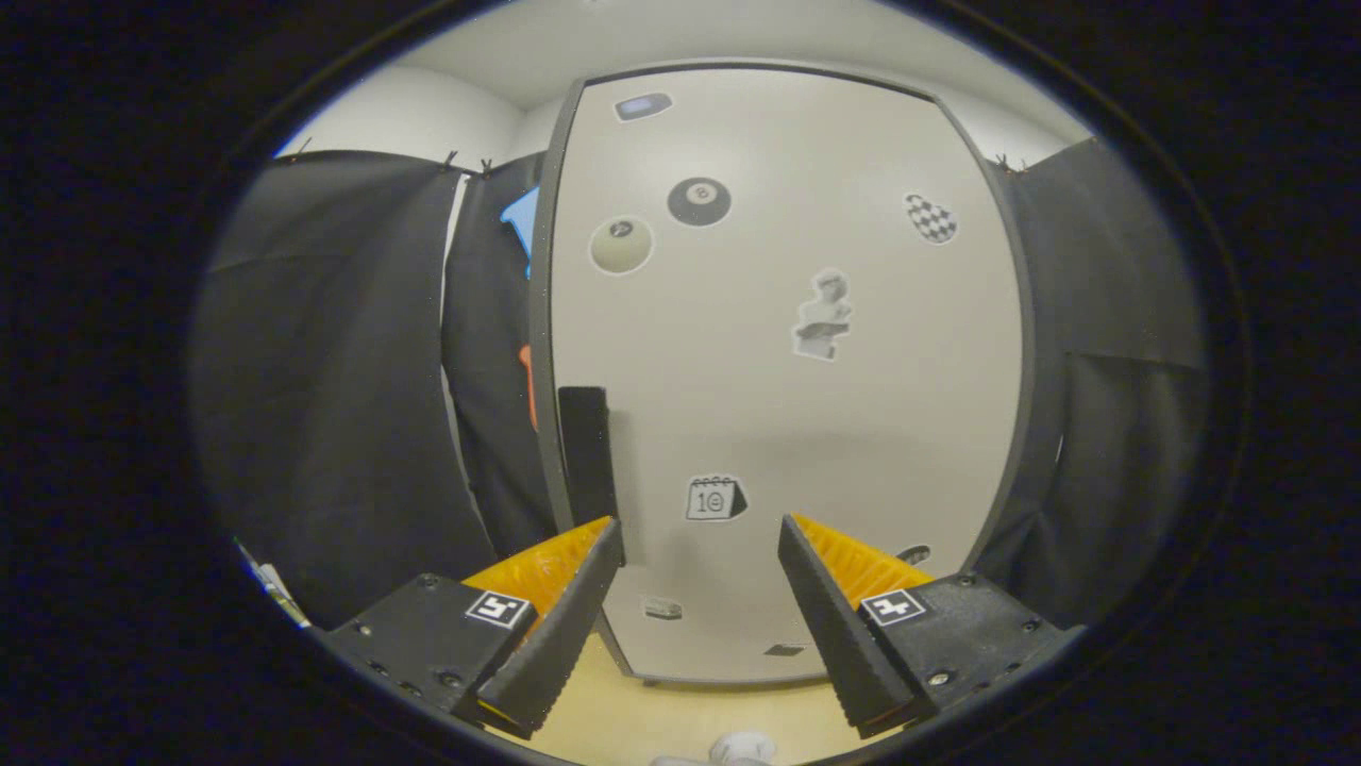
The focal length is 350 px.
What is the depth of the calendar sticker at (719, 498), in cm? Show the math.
Physical size ≈ 4.0 cm
Edge pixels: (688, 498), (744, 498)
Apparent size = 744 - 688 = 56 px
Depth = focal length × physical size / apparent size = 350 × 4.0 / 56 = 25.0 cm
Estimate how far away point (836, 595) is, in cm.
7.8
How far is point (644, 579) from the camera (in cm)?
26.4
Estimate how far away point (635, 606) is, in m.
0.274
